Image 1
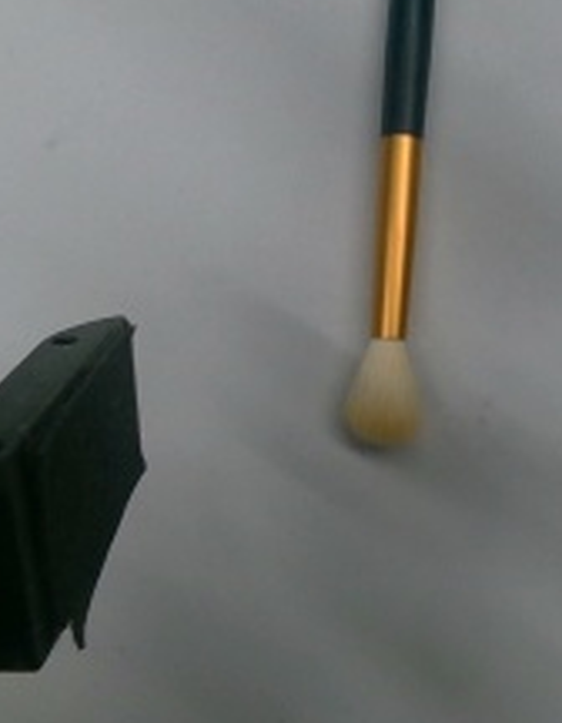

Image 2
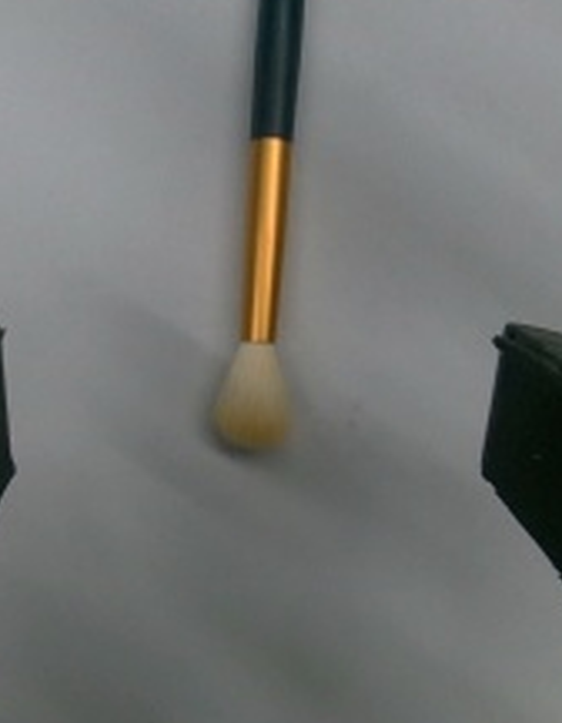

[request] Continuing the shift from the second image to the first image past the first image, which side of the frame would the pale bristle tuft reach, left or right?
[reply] right
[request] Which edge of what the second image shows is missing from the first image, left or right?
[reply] right
